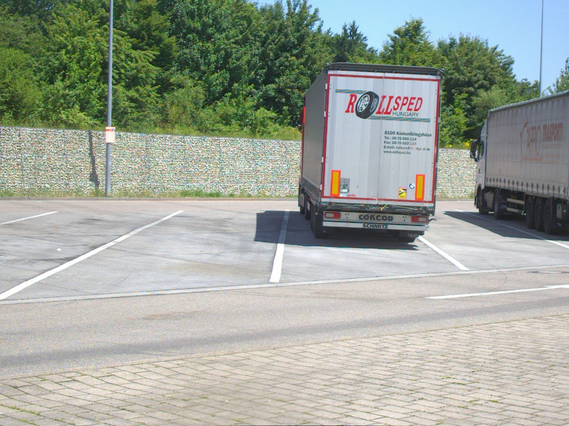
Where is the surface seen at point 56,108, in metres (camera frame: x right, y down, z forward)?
(-9.40, -4.28, 50.39)

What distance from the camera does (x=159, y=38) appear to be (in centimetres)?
5579

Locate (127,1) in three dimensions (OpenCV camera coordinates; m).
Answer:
(-7.10, -9.48, 55.02)

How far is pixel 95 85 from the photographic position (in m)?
51.4

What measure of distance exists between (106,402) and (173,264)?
13.8 metres

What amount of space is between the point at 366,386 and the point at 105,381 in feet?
5.89

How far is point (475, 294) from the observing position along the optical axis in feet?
56.5

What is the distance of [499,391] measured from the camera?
27.5 ft

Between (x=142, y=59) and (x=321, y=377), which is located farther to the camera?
(x=142, y=59)

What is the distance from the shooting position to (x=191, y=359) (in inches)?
367

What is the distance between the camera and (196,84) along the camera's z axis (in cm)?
5398

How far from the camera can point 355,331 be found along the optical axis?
12370mm

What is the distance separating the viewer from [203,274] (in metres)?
19.7

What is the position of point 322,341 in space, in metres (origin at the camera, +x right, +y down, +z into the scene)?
(0.36, 1.21, 11.54)

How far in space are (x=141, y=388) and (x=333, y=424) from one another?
168cm

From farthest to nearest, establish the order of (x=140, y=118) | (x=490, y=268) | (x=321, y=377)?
(x=140, y=118), (x=490, y=268), (x=321, y=377)

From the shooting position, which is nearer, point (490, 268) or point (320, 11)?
point (490, 268)

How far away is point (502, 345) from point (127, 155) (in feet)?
130

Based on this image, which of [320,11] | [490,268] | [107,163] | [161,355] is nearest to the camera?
[161,355]

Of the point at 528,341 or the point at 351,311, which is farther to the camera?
the point at 351,311

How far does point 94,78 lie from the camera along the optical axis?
51.2 m

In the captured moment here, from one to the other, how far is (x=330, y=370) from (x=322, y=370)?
0.06 metres

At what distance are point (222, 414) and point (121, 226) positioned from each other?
23172mm
